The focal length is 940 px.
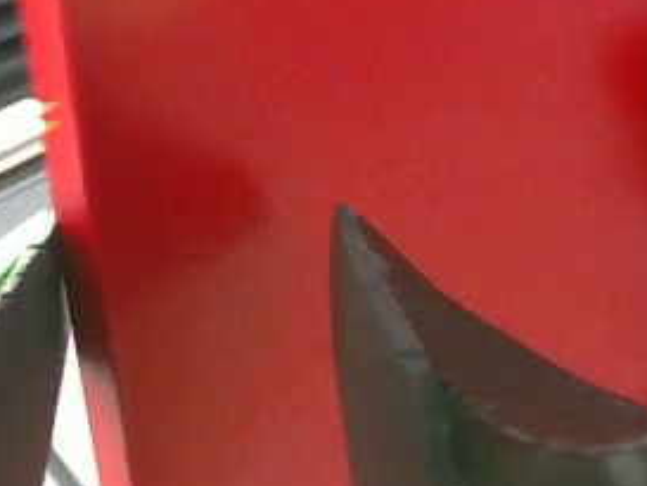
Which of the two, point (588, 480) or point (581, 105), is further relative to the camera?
point (581, 105)

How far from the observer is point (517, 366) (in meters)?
0.09

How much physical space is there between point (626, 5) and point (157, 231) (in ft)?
0.43

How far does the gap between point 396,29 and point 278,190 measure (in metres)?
0.04

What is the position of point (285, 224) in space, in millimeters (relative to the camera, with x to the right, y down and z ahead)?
(-7, -4, 167)

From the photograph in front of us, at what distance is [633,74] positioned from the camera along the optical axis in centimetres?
22.6

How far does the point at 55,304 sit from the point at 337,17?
70mm

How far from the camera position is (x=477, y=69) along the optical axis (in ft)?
0.63

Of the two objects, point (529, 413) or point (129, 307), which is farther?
point (129, 307)

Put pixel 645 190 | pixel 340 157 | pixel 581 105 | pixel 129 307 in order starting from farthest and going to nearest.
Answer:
1. pixel 645 190
2. pixel 581 105
3. pixel 340 157
4. pixel 129 307

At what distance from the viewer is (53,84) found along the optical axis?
0.417 feet

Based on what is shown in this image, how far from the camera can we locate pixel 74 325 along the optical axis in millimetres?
142

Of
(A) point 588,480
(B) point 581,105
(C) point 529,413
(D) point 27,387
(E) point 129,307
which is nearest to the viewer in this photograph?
(A) point 588,480

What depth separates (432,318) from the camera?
0.10 metres

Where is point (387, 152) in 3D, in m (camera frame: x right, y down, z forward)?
(0.012, -0.018, 0.180)

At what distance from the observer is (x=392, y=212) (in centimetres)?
18.6

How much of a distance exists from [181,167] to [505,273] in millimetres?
94

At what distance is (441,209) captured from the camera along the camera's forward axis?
196 millimetres

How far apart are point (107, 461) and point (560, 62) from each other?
5.06 inches

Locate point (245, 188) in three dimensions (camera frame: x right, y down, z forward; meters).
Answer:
(-0.013, -0.009, 0.159)

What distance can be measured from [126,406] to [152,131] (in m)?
0.04

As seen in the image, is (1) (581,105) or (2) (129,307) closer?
(2) (129,307)

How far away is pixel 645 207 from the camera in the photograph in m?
0.24
